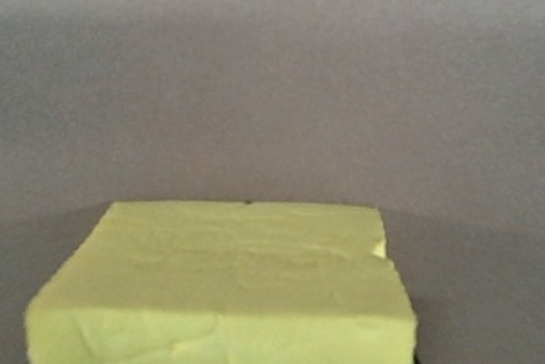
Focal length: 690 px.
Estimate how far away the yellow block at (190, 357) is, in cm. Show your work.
Real size: about 6.1 cm
Edges: (29, 357), (412, 357)
Apparent size = 412 - 29 = 383 px
Distance from the camera = focal length * real size / apparent size = 690 * 6.1 / 383 = 11.0 cm
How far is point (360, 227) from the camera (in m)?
0.147
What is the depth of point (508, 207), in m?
0.160
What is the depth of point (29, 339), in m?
0.109
